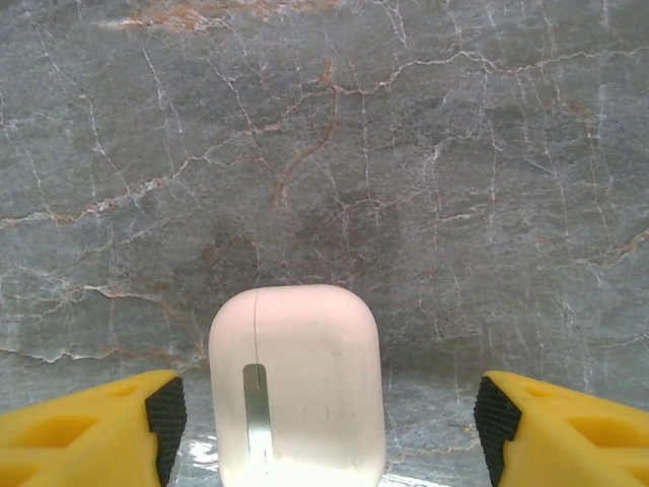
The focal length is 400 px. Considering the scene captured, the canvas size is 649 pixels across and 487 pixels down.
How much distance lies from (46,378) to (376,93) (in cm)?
13.2

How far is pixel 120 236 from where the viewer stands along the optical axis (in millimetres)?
118

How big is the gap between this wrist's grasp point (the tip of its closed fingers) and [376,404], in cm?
1.4

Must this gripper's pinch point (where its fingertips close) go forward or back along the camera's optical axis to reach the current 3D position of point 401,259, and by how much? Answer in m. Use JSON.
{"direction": "forward", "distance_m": 0.021}

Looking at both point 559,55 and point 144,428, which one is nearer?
point 144,428

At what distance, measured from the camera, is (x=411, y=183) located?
0.374 feet

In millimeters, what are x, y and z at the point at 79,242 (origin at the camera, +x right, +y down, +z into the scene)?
(-75, 1, 119)

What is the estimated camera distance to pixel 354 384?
96 mm

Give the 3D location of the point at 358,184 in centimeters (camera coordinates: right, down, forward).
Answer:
(0.9, -1.6, 11.5)

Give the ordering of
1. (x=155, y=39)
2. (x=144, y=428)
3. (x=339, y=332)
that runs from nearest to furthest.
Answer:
(x=144, y=428)
(x=339, y=332)
(x=155, y=39)

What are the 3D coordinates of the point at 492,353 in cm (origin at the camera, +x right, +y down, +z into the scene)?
(4.7, 3.3, 11.4)

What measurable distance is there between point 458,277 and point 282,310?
52 mm

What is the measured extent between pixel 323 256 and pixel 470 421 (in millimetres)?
64

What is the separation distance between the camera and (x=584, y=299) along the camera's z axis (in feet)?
0.369

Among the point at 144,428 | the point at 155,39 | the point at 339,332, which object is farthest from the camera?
the point at 155,39

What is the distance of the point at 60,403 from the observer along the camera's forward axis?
7.2 centimetres

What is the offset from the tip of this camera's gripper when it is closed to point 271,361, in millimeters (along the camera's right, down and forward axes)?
(-14, -6, 2)

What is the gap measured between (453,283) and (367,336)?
3.3 centimetres

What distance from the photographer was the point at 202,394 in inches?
4.67

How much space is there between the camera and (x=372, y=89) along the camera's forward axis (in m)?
0.114

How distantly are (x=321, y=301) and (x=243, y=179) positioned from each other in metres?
0.044

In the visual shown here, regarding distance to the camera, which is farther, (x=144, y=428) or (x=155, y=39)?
(x=155, y=39)

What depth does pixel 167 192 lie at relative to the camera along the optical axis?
117mm

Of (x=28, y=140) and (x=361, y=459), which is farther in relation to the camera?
(x=28, y=140)

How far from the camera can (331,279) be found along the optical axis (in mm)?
116

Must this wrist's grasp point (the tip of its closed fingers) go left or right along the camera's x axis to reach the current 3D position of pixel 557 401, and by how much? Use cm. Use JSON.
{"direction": "right", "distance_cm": 4.2}
